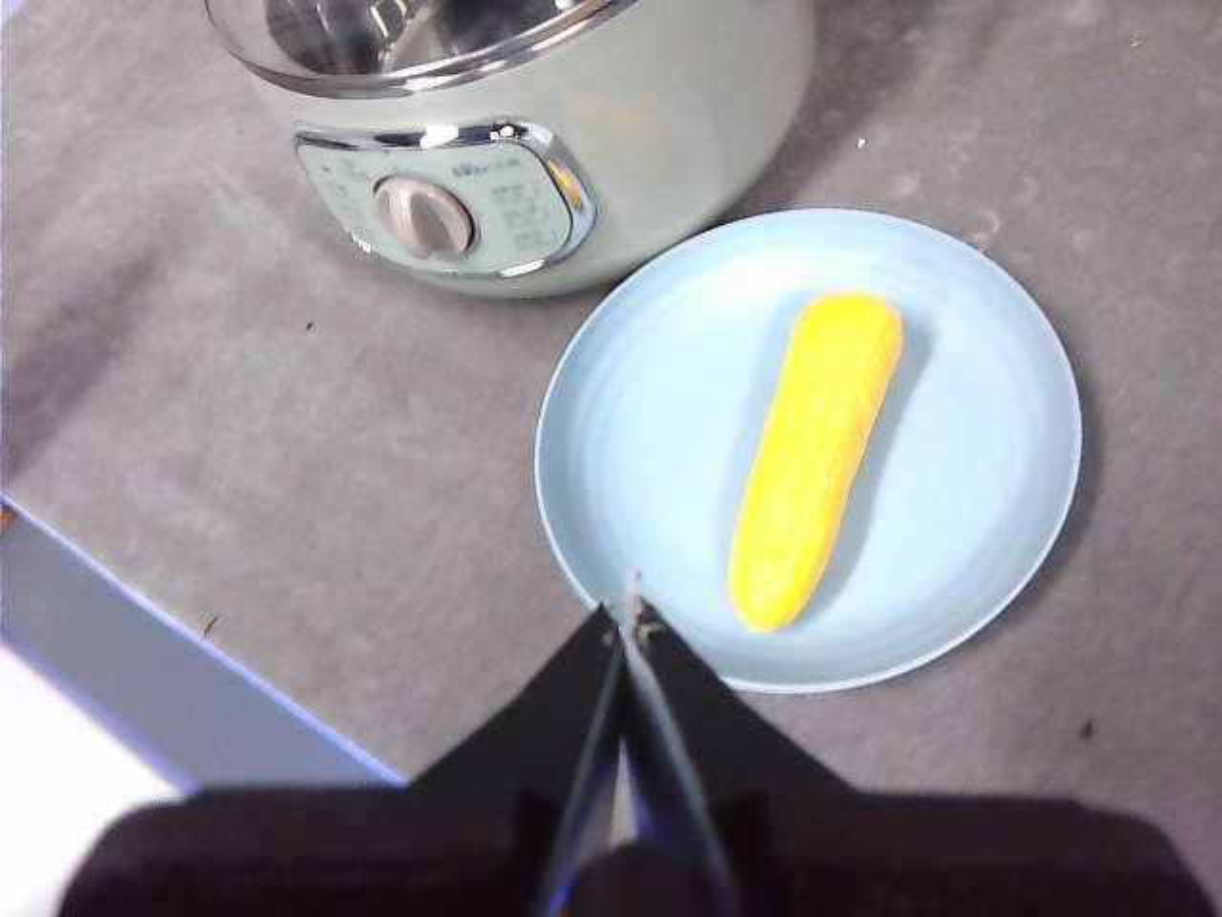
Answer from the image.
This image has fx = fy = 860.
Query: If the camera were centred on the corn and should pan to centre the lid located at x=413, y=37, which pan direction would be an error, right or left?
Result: Right
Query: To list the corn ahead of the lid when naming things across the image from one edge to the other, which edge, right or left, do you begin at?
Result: Right
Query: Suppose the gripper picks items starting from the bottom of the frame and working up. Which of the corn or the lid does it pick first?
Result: The corn
